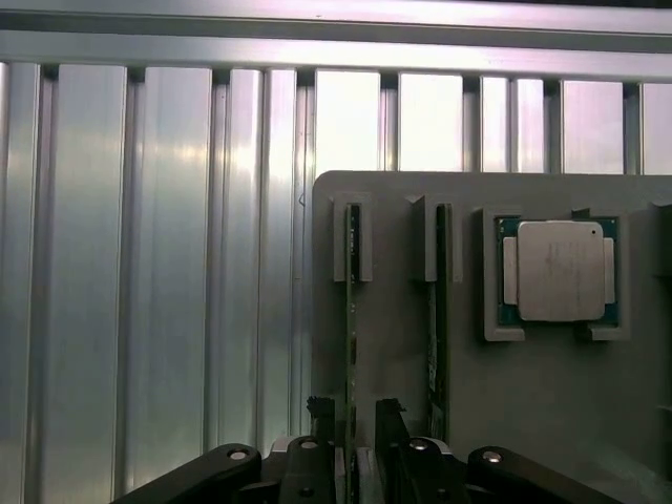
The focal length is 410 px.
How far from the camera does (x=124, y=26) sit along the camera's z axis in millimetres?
194

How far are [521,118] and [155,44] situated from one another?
178 millimetres

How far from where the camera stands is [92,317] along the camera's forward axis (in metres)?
0.189

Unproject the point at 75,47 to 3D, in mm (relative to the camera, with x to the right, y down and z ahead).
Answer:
(-122, -98, 192)

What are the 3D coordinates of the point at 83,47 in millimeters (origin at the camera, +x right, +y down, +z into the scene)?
(-118, -98, 192)

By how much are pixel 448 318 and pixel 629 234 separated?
0.101 m

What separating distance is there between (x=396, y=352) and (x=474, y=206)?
75mm

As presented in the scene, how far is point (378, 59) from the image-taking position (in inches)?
7.76

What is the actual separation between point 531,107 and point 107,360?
0.234 m

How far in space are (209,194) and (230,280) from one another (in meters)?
0.042

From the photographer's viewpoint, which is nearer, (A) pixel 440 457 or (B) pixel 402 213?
(A) pixel 440 457

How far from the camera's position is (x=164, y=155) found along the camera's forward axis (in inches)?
7.59

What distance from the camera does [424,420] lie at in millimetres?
182

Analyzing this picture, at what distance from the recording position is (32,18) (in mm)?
192

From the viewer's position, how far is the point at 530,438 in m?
0.185

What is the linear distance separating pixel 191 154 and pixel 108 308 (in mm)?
81

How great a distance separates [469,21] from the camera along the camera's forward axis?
19.9cm

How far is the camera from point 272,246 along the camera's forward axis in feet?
0.635

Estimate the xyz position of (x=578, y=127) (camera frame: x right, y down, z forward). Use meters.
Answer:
(0.118, -0.063, 0.199)

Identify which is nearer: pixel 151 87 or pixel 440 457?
pixel 440 457

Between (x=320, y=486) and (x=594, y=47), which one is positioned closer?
(x=320, y=486)
